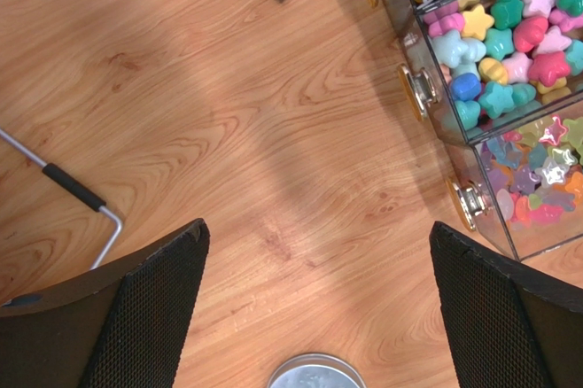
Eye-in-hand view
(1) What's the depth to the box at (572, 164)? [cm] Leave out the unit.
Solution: 27.0
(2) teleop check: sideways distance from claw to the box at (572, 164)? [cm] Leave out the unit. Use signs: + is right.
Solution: +18.0
